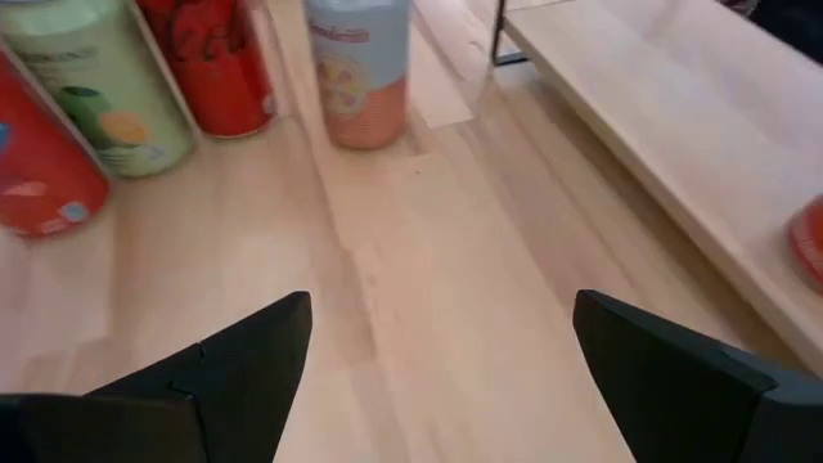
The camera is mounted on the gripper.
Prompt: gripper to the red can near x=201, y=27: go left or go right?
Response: left

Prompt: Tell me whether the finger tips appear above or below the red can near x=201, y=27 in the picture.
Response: below

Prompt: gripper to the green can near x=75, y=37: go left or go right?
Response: left

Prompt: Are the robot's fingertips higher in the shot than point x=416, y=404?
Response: yes

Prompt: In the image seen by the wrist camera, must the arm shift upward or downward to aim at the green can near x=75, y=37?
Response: up

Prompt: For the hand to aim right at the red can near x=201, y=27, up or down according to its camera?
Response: up

